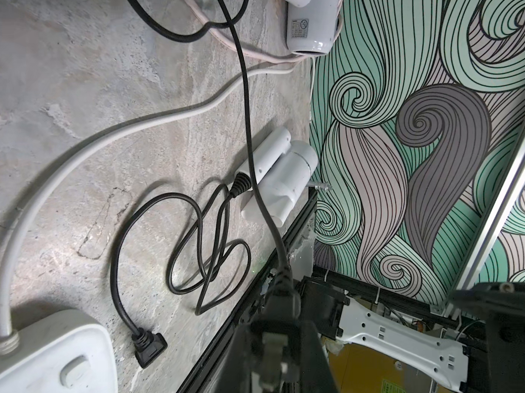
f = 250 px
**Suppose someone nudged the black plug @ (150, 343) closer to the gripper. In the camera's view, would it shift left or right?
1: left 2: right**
2

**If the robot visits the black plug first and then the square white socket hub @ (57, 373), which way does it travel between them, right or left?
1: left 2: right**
1

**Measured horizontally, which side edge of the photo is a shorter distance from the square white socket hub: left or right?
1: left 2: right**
1

